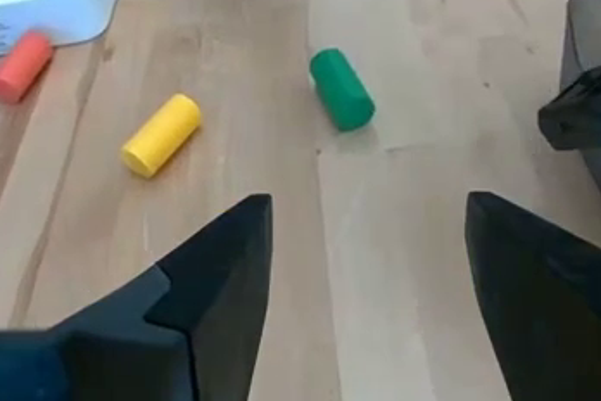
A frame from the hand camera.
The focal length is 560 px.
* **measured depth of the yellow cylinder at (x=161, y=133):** 397 mm
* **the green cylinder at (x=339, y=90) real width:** 34 mm
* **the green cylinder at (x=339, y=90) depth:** 401 mm
